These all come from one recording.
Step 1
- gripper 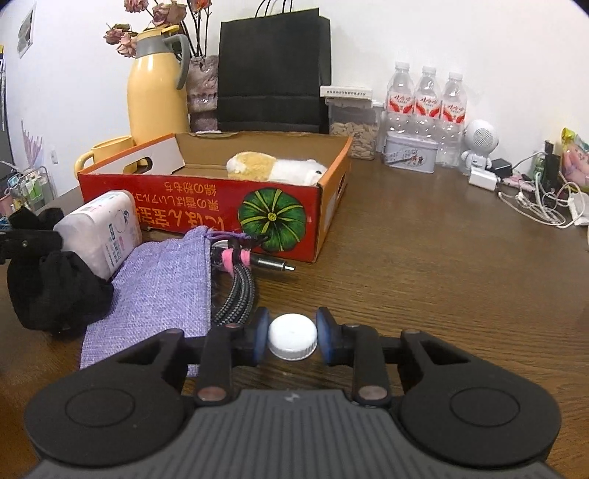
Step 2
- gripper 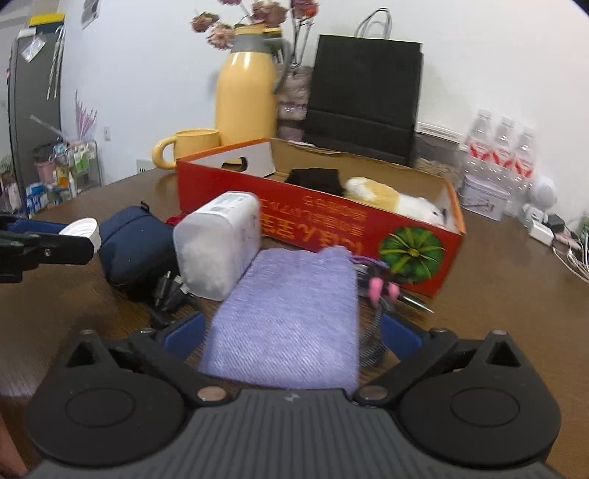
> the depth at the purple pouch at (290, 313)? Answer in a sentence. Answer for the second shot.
The purple pouch at (290, 313) sits about 0.177 m away.
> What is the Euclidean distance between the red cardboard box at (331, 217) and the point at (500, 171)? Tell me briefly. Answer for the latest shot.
roughly 0.522 m
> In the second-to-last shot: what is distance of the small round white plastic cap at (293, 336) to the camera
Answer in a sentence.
I'd estimate 0.112 m.
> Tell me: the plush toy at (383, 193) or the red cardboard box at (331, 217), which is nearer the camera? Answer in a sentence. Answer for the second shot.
It's the red cardboard box.
